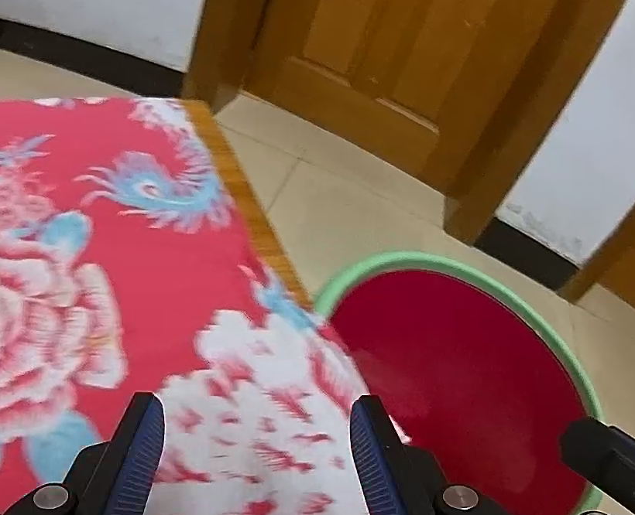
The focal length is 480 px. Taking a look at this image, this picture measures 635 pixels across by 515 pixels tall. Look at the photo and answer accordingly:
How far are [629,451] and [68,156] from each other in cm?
34.2

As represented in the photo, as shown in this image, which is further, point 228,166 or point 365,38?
point 365,38

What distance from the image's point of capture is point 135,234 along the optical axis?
0.258 metres

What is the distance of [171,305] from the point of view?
0.235 metres

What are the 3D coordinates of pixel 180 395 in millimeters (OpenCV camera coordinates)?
(-61, 62, 202)

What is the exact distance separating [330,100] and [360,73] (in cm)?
14.2

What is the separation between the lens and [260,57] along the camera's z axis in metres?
1.484

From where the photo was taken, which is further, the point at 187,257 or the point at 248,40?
the point at 248,40

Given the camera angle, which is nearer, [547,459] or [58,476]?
[58,476]

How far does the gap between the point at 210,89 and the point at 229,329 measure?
124.3 centimetres

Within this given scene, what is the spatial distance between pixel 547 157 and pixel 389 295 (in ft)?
3.437

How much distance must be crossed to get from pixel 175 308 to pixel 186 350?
0.083 ft

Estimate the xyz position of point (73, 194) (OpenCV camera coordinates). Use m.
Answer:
(-0.147, -0.040, 0.263)

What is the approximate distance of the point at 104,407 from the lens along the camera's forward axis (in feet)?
0.603

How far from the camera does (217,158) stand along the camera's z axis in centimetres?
33.8

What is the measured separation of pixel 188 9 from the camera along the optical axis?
3.908 ft

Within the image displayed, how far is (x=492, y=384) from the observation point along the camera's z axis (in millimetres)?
417

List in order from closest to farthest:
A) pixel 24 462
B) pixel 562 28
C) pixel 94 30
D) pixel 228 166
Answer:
pixel 24 462 → pixel 228 166 → pixel 562 28 → pixel 94 30

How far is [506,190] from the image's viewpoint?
1277mm

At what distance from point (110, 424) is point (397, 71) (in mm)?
1423

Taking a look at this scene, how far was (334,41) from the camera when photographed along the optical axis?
139.8cm

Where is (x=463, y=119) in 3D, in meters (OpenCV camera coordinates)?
(0.465, -0.433, 1.416)

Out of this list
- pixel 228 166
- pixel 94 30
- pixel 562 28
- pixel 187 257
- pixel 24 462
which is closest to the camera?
pixel 24 462
